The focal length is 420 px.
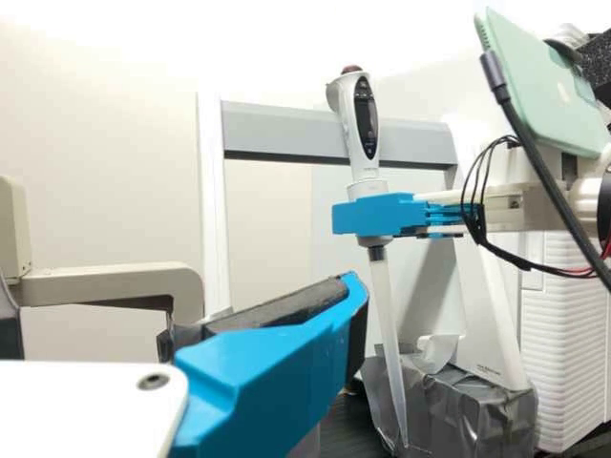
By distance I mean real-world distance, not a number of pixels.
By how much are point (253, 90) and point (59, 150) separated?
391 mm

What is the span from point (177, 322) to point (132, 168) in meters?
0.590

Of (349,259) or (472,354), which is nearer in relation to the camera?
(472,354)

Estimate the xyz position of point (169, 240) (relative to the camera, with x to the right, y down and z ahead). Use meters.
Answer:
(-0.274, 0.024, 0.842)

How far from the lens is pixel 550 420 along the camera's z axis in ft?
1.389

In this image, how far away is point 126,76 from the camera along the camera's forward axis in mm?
818

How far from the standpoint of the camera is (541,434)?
1.404 feet

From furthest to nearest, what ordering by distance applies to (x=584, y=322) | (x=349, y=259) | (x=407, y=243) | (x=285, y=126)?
(x=349, y=259) > (x=407, y=243) > (x=584, y=322) > (x=285, y=126)

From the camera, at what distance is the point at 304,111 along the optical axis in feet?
1.328

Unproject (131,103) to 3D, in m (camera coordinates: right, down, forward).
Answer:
(-0.340, -0.246, 0.821)

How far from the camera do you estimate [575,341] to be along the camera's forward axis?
0.438 meters

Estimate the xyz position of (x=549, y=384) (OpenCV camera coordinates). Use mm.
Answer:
(246, 157, 425)

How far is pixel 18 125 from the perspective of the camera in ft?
2.488

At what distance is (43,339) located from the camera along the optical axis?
2.743 ft

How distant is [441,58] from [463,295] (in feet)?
0.928

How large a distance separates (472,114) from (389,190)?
0.152 m

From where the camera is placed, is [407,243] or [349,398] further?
[349,398]

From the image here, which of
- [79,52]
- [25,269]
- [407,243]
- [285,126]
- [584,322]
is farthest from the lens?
[79,52]

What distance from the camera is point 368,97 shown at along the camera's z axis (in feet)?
1.326

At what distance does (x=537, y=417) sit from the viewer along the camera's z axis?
1.416 ft

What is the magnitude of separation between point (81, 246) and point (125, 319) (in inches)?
7.50

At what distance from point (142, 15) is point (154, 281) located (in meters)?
0.717

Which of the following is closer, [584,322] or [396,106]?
[584,322]
